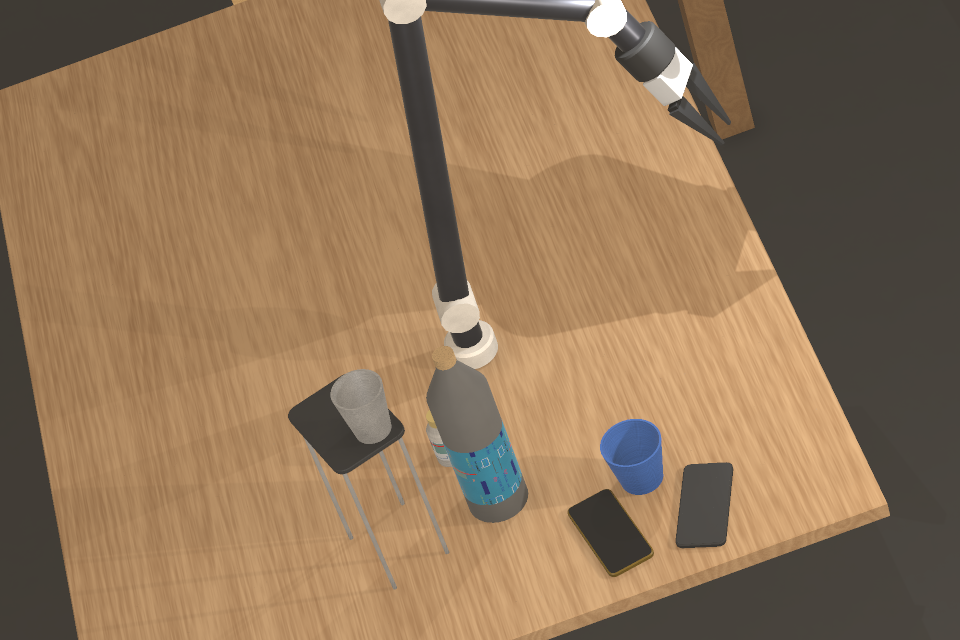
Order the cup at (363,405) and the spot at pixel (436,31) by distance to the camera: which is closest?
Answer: Between the cup at (363,405) and the spot at pixel (436,31), the lens is nearest to the cup at (363,405).
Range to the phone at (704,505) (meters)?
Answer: In this image, the depth of the phone at (704,505) is roughly 3.90 meters.
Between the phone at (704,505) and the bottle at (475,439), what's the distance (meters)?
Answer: The phone at (704,505) and the bottle at (475,439) are 0.33 meters apart.
